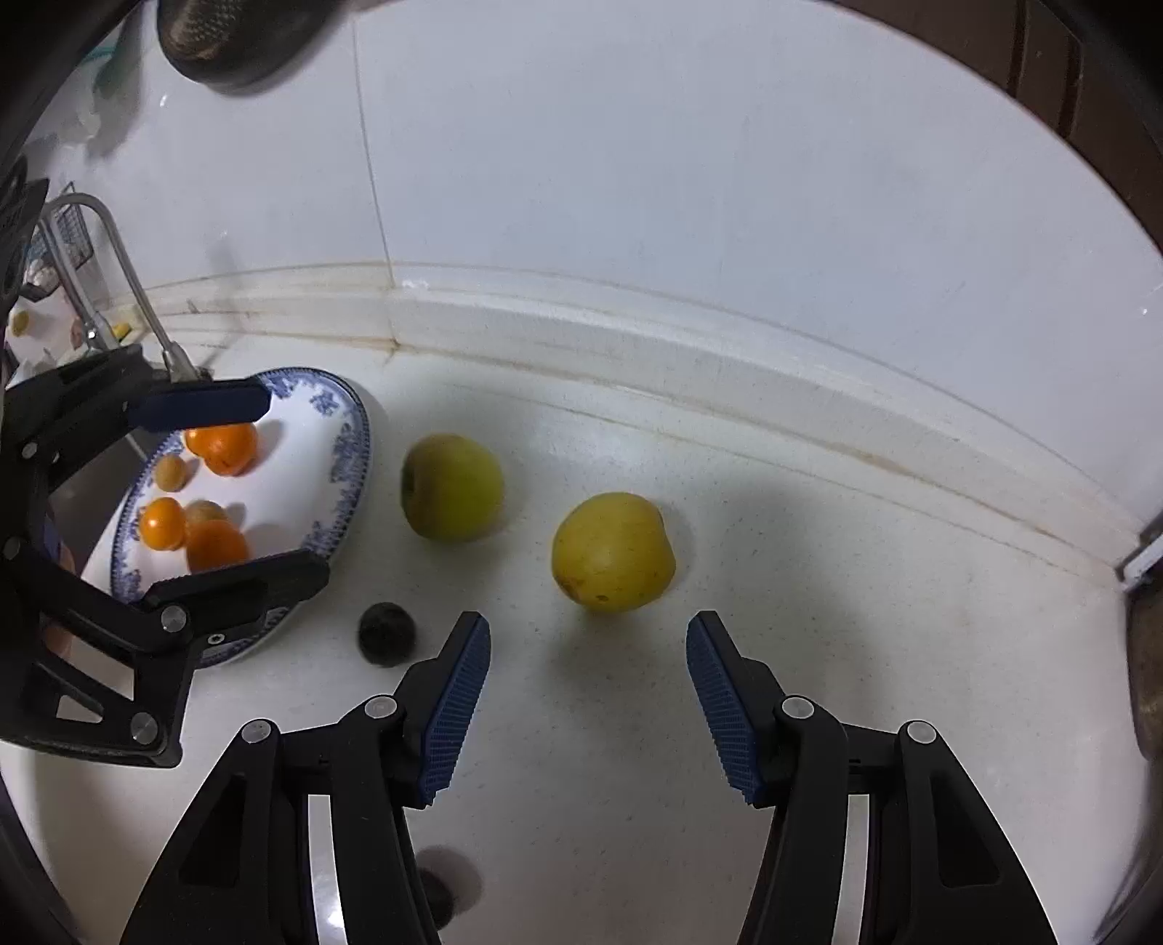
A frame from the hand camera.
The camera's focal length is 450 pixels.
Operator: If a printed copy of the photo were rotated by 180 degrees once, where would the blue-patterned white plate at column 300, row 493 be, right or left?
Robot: Right
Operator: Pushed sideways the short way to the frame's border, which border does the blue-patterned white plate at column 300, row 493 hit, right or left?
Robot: Left
